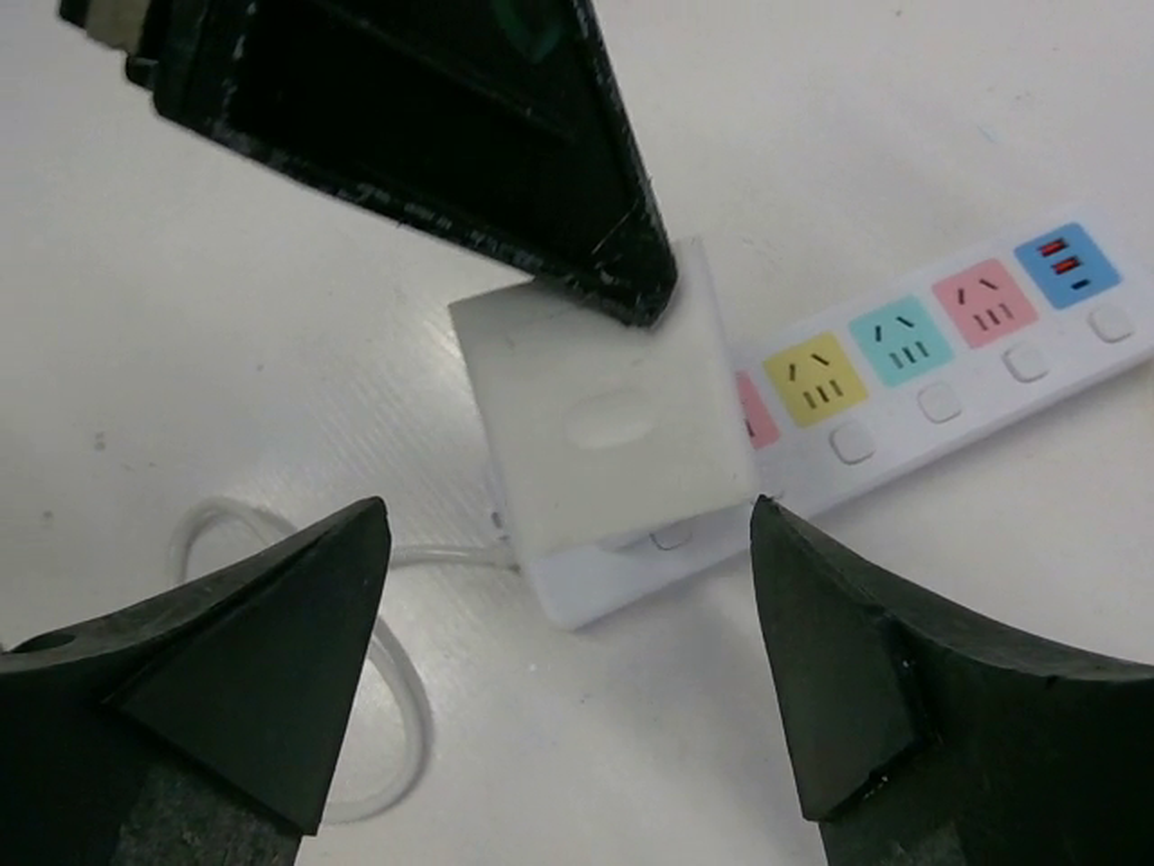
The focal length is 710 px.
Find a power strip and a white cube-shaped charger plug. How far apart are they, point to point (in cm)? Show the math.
Power strip: pixel (898, 377), depth ≈ 29.8 cm
White cube-shaped charger plug: pixel (615, 432), depth ≈ 14.3 cm
Offset in the image plane ≈ 12.7 cm
Depth offset = 29.8 - 14.3 = 15.5 cm
Distance = √(offset in the image plane² + depth offset²) = √(12.7² + 15.5²) = 20.0 cm
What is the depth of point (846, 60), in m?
0.385
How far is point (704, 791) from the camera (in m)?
0.282
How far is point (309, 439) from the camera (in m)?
0.337
